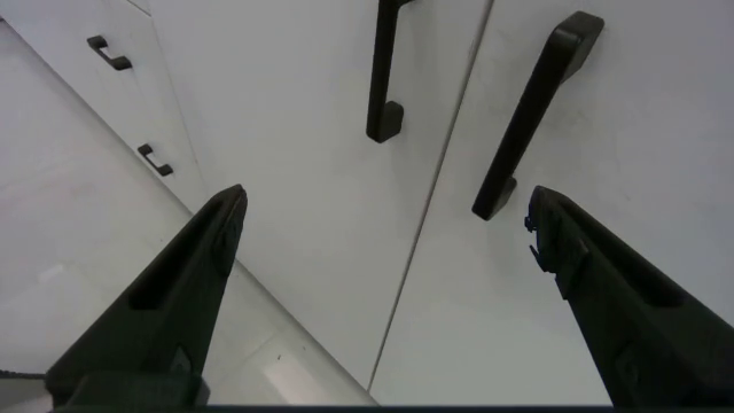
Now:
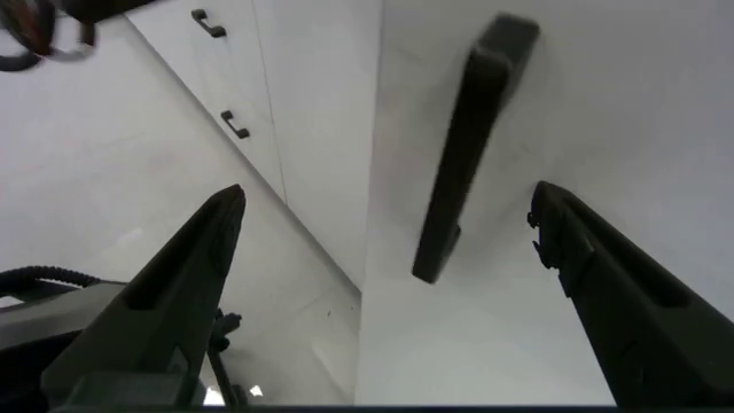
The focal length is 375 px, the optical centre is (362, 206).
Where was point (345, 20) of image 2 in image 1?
[260, 69]
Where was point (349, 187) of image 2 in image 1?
[286, 236]
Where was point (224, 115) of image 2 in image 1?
[141, 149]
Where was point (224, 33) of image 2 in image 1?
[129, 65]
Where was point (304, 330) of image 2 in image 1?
[255, 380]
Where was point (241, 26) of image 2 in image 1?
[147, 60]
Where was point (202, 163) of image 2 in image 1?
[122, 201]
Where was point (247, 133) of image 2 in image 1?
[170, 170]
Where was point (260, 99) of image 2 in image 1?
[179, 136]
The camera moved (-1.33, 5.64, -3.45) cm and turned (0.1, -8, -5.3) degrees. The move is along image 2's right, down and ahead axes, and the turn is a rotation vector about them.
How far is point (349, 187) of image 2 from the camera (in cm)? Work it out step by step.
Same point in image 1: (286, 236)
Lens distortion: small
Without the rotation = (286, 236) rotated by (-0.1, 8, 5.3) degrees = (337, 231)
Shift in y = 231 - 187 = 44 px
Pixels from centre = 231 - 206 = 25 px
Depth = (focal length · move down - pixels from centre · move ahead) / shift = (375 · 5.64 - 25 · (-3.45)) / 44 = (2115 - (-86.25)) / 44 = 2201.25 / 44 = 50.0 cm
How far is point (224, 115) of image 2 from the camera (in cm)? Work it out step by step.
Same point in image 1: (141, 149)
Lens distortion: small
Without the rotation = (141, 149) rotated by (-0.1, 8, 5.3) degrees = (212, 137)
Shift in y = 137 - 115 = 22 px
Pixels from centre = 137 - 206 = -69 px
Depth = (focal length · move down - pixels from centre · move ahead) / shift = (375 · 5.64 - (-69) · (-3.45)) / 22 = (2115 - 238.05) / 22 = 1876.95 / 22 = 85.3 cm
